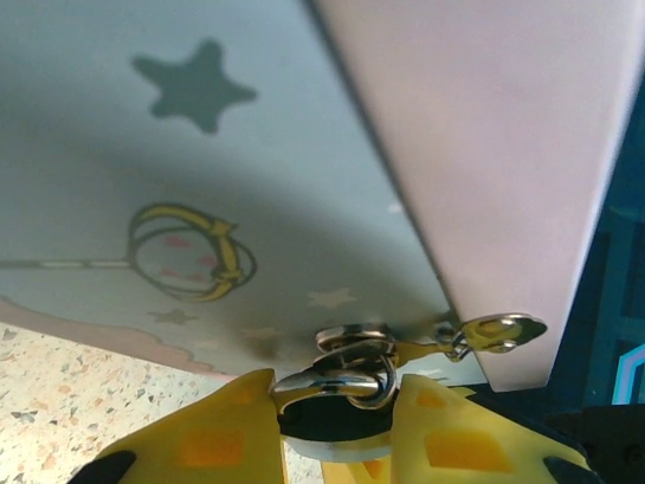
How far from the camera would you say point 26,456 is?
0.120 meters

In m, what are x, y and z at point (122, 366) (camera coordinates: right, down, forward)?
(-0.061, 0.038, 0.143)

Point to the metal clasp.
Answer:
(496, 333)

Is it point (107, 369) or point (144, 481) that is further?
point (107, 369)

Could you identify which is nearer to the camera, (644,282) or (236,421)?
(236,421)

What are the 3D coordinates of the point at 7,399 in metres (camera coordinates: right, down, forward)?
(-0.077, 0.038, 0.113)

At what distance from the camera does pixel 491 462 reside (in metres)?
0.061

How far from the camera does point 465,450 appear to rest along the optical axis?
6.4 centimetres

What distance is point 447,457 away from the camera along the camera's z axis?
0.064 metres

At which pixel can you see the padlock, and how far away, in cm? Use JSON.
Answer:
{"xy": [333, 381], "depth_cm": 8.0}

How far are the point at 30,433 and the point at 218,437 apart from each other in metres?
0.082

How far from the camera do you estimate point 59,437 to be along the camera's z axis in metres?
0.127

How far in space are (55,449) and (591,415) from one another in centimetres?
16.4

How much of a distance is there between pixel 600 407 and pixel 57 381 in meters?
0.166

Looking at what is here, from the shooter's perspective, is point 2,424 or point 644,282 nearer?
point 2,424

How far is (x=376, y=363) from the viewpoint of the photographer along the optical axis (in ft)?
0.275

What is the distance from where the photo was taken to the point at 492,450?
0.207 feet

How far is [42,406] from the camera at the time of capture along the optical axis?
0.398 ft

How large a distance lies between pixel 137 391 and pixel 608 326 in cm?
60.1
